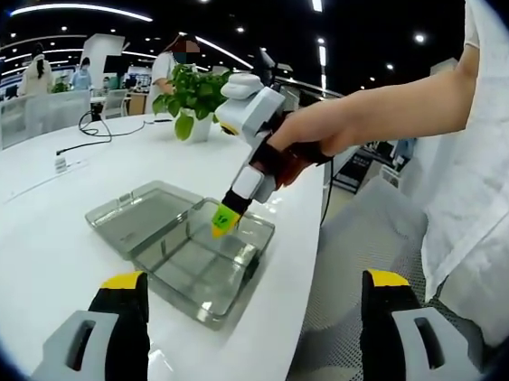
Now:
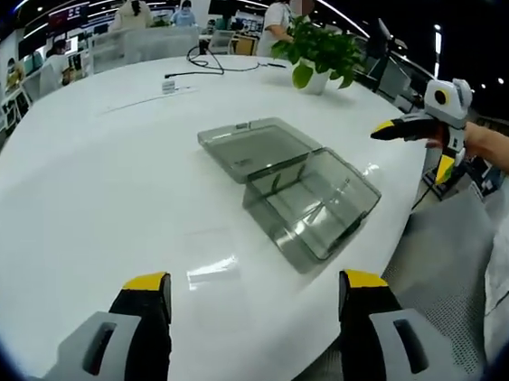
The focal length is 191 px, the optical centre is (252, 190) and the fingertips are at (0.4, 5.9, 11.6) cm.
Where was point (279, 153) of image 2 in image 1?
[164, 216]
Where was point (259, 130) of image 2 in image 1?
[142, 197]
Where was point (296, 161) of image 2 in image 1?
[177, 222]
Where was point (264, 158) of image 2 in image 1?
[148, 227]
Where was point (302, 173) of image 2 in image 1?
[190, 231]
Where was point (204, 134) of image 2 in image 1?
[91, 215]
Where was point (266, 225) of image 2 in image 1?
[163, 295]
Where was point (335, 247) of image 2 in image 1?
[239, 295]
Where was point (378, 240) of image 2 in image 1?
[292, 268]
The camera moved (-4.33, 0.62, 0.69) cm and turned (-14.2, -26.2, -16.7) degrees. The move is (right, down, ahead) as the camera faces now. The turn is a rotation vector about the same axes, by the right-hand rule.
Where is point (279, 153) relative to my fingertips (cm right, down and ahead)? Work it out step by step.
Same point in image 1: (164, 216)
Lens distortion: too large to triangulate
Depth by eye ≈ 28.1 cm
Right of the camera ≈ 4.0 cm
Down from the camera ≈ -5.7 cm
Offset = (right, down, depth) - fingertips = (4.0, -5.7, 28.1) - (0.4, 5.9, 11.6) = (3.6, -11.6, 16.5) cm
If I closed now, would that point be between the fingertips? no
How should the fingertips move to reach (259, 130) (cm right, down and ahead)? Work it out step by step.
Same point in image 1: (142, 197)
Lens distortion: too large to triangulate
Depth by eye ≈ 31.9 cm
Right of the camera ≈ 1.0 cm
Down from the camera ≈ -10.4 cm
Offset = (right, down, depth) - fingertips = (1.0, -10.4, 31.9) - (0.4, 5.9, 11.6) = (0.6, -16.3, 20.3) cm
If I closed now, would that point be between the fingertips? no
